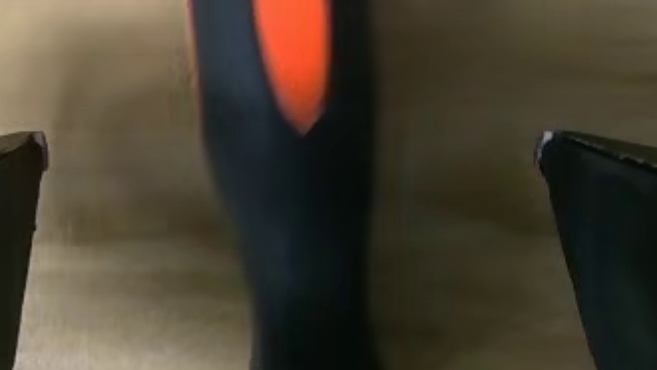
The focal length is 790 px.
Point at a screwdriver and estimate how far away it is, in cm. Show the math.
Location: (277, 6)
Endpoints: (207, 154), (374, 139)
Span in pixels = √((374 - 207)² + (154 - 139)²) = 168 px
True span ≈ 2.2 cm
Distance from the camera = focal length · true span / span in pixels = 790 · 2.2 / 168 = 10.3 cm
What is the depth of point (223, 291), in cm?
11.4
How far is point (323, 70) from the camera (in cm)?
9.8
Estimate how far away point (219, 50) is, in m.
0.101
